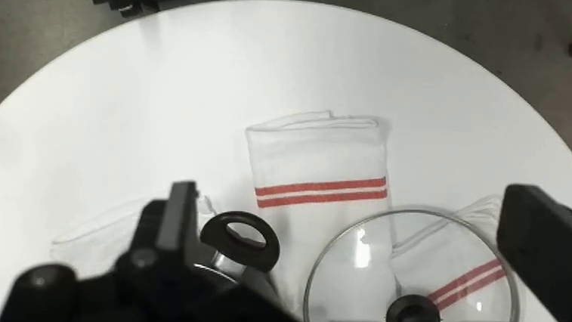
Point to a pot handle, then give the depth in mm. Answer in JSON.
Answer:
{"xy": [259, 253], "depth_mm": 573}

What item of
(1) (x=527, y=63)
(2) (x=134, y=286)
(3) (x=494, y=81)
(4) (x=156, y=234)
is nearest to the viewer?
(2) (x=134, y=286)

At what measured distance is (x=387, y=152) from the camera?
662 millimetres

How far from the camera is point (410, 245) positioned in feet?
2.217

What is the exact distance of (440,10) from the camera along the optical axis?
4.475 feet

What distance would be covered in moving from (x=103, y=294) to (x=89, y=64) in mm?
602

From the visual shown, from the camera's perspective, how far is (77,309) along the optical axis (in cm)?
9.9

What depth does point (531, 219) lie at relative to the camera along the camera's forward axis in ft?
0.493

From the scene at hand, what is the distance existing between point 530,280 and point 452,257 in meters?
0.549

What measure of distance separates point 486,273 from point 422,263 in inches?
2.96

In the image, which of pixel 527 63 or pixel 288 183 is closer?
pixel 288 183

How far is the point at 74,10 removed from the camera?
140.1cm

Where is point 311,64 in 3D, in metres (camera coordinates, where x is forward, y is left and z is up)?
(0.651, -0.029, 0.113)

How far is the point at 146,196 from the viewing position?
679mm

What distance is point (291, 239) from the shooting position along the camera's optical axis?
0.680 meters

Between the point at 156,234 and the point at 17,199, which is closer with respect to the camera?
the point at 156,234

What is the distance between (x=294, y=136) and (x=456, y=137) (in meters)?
0.186

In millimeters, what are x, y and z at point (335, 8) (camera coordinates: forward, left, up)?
(641, -56, 176)
